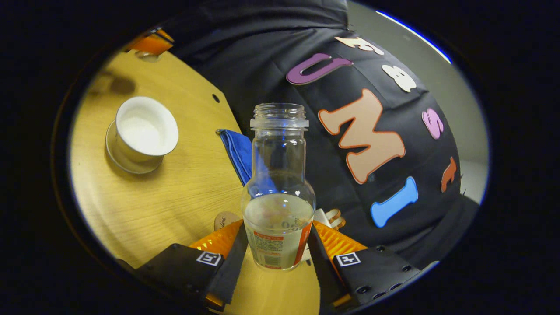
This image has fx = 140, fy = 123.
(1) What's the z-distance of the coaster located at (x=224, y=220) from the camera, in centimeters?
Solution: 22.1 cm
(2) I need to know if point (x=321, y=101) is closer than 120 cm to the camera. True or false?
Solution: true
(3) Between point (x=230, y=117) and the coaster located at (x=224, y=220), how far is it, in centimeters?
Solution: 55.8 cm
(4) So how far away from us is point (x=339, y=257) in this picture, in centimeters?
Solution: 6.3 cm
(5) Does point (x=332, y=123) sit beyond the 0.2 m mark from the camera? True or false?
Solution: true
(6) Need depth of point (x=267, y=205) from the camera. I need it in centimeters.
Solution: 9.0 cm
